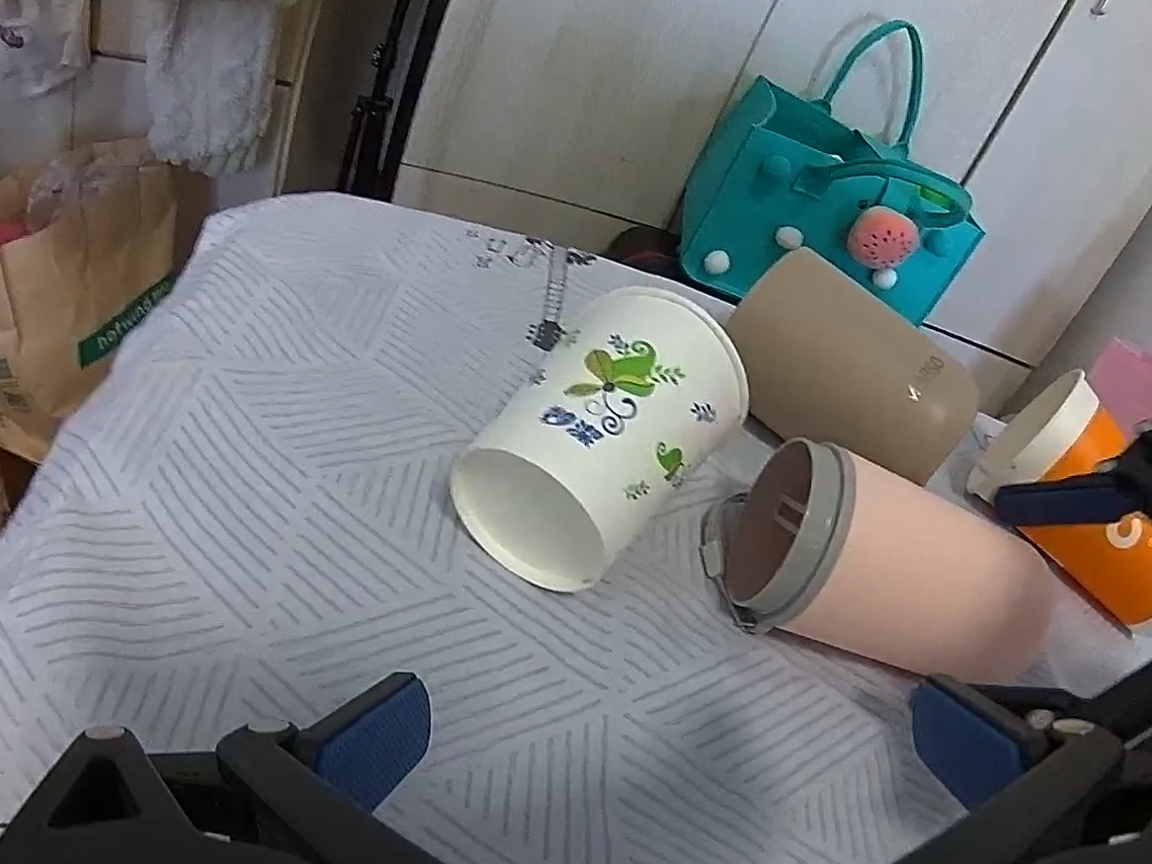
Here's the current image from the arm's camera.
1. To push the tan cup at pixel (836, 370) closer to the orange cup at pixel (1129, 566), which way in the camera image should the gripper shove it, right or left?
Right
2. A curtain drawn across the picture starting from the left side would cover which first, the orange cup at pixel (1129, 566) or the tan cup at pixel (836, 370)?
The tan cup
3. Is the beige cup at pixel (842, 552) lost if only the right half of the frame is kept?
No
